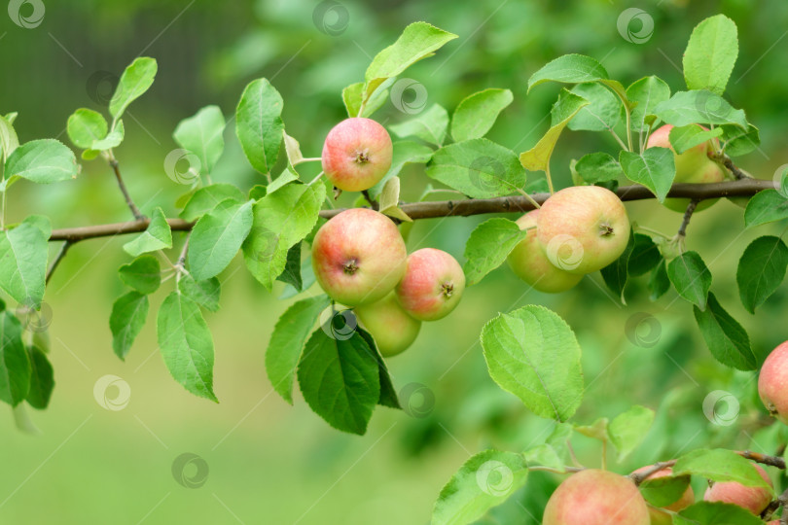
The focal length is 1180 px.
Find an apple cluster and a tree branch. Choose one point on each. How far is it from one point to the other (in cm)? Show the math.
Apple cluster: pixel (378, 248), depth ~ 69.1 cm
Tree branch: pixel (458, 208), depth ~ 74.3 cm
Difference across the image ~ 5.6 cm
Depth difference = 74.3 - 69.1 = 5.2 cm
Total distance = sqrt(difference across the image**2 + depth difference**2) = sqrt(5.6**2 + 5.2**2) = 7.6 cm
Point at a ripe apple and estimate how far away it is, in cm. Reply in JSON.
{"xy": [358, 257], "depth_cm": 68.2}
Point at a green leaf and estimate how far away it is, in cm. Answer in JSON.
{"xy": [535, 360], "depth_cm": 63.5}
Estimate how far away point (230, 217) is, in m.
0.676
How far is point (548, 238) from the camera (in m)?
0.692
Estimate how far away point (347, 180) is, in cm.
69.1
